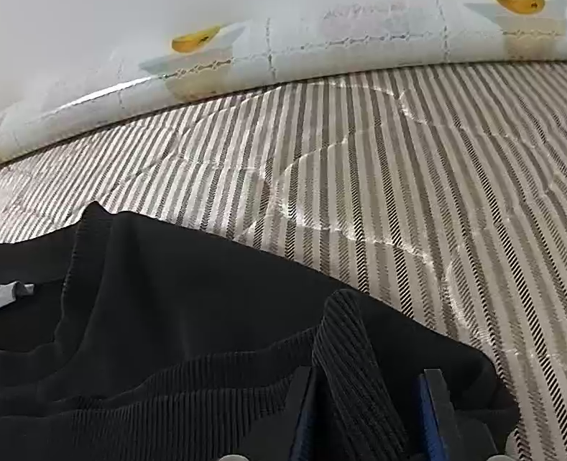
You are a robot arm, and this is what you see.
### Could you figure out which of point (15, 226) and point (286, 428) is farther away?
Point (15, 226)

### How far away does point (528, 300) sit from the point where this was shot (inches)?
7.1 in

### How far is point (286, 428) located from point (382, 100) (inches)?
10.6 in

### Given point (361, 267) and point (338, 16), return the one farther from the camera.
Point (338, 16)

